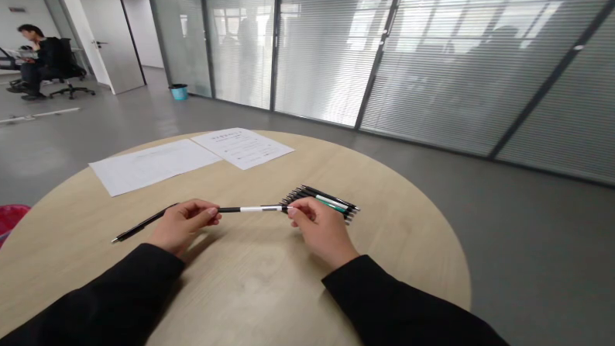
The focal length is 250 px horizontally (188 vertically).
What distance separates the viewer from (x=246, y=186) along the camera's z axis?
23.28 inches

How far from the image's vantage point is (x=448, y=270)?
1.573 ft

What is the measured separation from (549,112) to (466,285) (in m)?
2.373

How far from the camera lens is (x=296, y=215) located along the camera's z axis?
0.426 meters

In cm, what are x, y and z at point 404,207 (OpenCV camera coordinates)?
(19.8, 9.0, 60.1)

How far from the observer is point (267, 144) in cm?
79.7

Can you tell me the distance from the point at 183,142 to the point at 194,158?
139 millimetres

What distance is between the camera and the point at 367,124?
108.89 inches

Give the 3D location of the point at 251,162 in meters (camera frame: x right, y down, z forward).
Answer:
(-0.160, -0.039, 0.686)

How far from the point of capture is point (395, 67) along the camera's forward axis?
4199mm

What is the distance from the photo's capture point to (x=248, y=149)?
0.751m

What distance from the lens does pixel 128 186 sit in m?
0.520

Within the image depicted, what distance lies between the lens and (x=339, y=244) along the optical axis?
39.1 cm

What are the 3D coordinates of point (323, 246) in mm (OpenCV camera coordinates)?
(18, 136, 391)
